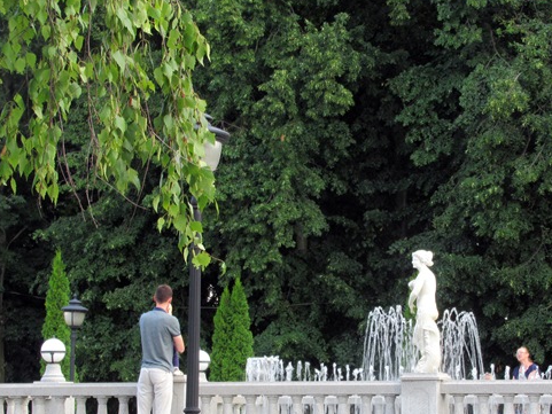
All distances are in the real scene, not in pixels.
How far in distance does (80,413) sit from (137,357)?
17.0m

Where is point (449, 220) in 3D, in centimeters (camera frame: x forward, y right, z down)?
(3046, 415, 33)

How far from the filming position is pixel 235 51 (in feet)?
107

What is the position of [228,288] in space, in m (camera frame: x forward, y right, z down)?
(34.31, -1.26, 2.18)

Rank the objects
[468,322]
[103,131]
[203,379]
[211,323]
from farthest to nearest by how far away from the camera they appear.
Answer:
[211,323] > [468,322] > [203,379] > [103,131]

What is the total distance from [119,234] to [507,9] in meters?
11.5

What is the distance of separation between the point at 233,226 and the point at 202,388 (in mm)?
15126

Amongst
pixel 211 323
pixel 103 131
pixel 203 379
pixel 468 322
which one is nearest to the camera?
pixel 103 131

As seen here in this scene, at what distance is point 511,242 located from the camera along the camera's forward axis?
29580mm

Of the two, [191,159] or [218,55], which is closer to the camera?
[191,159]

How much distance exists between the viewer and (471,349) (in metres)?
30.6

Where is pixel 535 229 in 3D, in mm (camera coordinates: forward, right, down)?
(30335, 6208, 544)

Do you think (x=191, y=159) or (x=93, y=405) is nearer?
(x=191, y=159)

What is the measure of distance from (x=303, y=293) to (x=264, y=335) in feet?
6.05

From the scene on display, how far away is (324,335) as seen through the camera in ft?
111

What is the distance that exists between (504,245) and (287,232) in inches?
206

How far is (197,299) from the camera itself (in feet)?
35.1

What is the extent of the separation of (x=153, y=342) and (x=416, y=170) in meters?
20.4

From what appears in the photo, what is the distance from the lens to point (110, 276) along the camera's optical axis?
34.1 meters

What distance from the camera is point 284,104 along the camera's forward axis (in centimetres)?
3127

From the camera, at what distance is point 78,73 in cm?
735

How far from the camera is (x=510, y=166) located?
29.2 meters

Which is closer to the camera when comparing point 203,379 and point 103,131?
point 103,131
